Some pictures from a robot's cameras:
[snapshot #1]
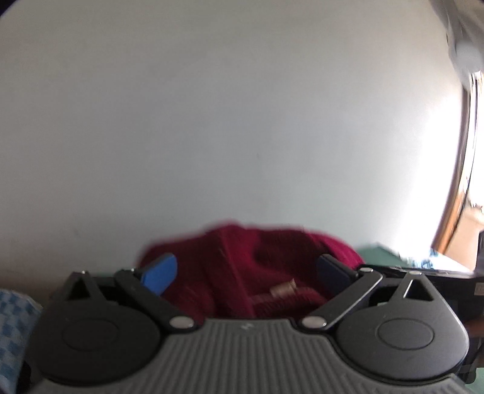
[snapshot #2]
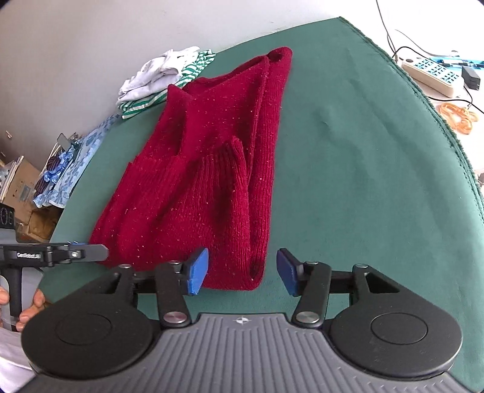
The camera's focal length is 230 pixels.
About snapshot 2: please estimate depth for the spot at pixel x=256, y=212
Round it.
0.19 metres from the camera.

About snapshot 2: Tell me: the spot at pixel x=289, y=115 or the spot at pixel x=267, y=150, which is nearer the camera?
The nearer one is the spot at pixel x=267, y=150.

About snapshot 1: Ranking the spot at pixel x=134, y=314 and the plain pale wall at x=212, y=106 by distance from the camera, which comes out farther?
The plain pale wall at x=212, y=106.

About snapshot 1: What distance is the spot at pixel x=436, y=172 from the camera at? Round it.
That's 0.76 metres.

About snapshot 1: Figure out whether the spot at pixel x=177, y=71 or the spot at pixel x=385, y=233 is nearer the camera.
Pretty sure it's the spot at pixel x=177, y=71.

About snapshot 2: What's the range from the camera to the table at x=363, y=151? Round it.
Approximately 0.20 metres.

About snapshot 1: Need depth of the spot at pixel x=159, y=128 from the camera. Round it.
The depth is 0.27 metres.

